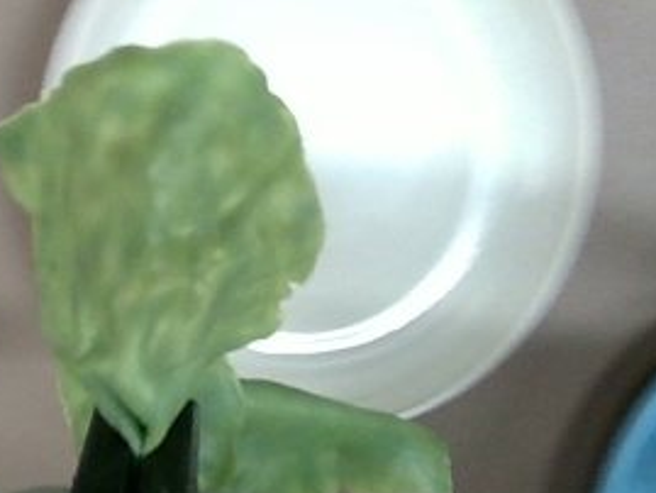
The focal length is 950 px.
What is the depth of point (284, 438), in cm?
15.5
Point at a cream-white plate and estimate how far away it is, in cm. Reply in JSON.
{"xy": [406, 18], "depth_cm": 34.0}
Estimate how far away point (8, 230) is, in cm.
30.8
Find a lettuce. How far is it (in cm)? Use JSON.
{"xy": [157, 174], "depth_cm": 14.7}
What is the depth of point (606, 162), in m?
0.371
